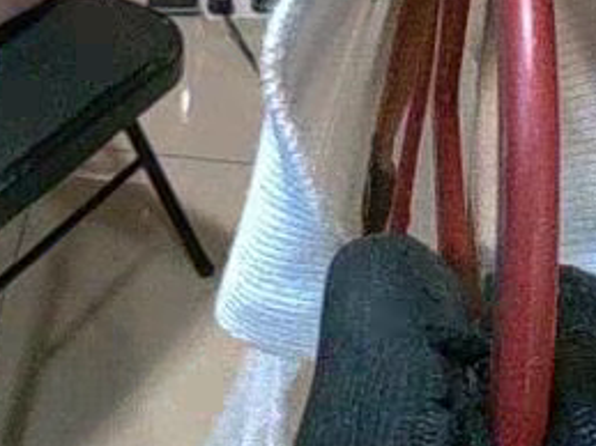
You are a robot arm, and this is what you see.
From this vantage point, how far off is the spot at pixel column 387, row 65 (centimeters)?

13.0 cm

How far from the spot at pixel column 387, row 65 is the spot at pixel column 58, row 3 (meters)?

0.953 m

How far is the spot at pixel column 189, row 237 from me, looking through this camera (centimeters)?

123.3 cm

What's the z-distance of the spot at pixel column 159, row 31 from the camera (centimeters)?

101.2 cm

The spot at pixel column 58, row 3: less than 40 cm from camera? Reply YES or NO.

NO

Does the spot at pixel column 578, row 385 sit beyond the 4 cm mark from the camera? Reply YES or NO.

YES

